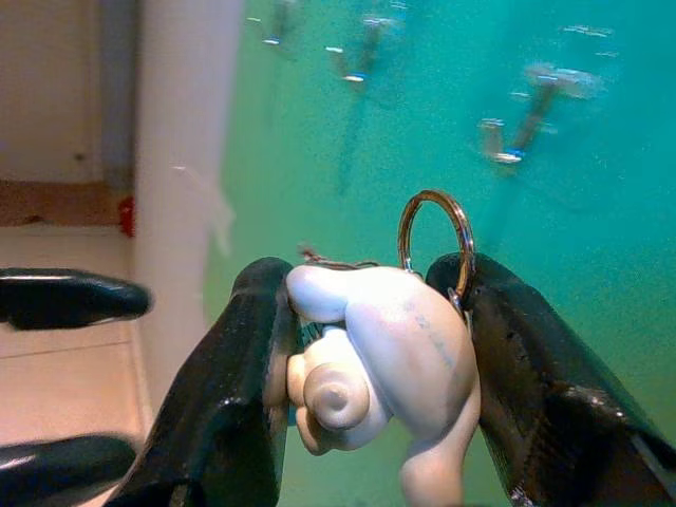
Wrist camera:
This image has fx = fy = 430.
Is the cream figurine at pixel (380, 370) in front of point (480, 16), as seen from the camera? Answer yes or no. Yes.
How much distance separates the camera from point (352, 371) in centimeters? Reply in plain English. Seen from the camera, point (352, 371) lies at a depth of 7.4 centimetres.
How far is the cream figurine at pixel (380, 370) away from point (594, 235) in centimeters? Reply in plain English. Taking depth into account, the cream figurine at pixel (380, 370) and point (594, 235) are 7.2 centimetres apart.
Tell me how far into the scene point (493, 155) sits, measured from the camera. [centimeters] Reply in plain English. The distance from the camera to point (493, 155) comes out to 13.2 centimetres.
I want to know how far point (493, 155) is from point (314, 395). [centimeters] Reply in plain English. Point (493, 155) and point (314, 395) sit about 9.6 centimetres from each other.
